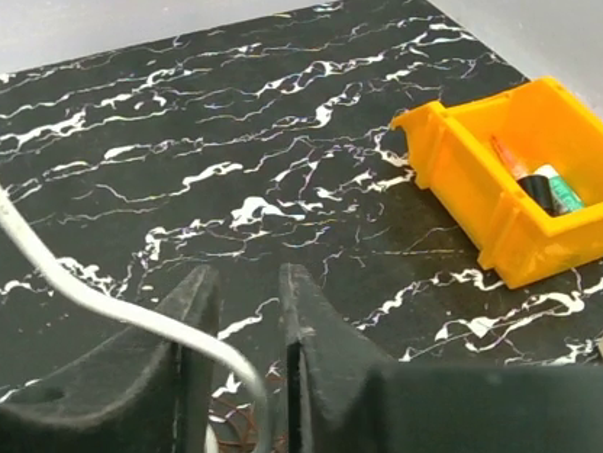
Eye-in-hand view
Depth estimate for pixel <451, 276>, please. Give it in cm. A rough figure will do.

47 cm or so.

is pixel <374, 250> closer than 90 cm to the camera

Yes.

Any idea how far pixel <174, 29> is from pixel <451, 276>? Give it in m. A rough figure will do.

0.40 m or so.

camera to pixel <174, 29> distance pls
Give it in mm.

Pixel <174, 29> sits about 658 mm away.

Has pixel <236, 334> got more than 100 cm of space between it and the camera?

No.

